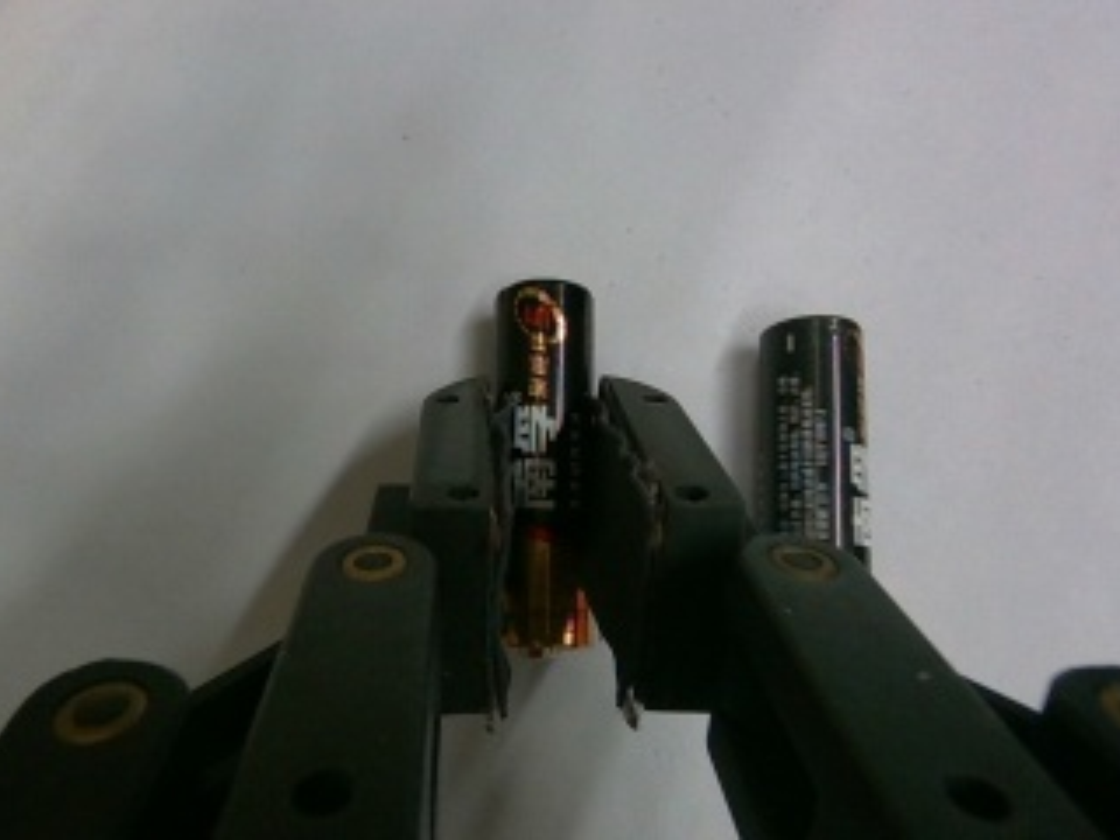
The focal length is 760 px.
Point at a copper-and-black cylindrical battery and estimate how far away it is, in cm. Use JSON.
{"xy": [540, 316], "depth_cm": 9.2}
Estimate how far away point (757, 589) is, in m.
0.060
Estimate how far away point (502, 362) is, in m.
0.094
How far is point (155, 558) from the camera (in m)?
0.102
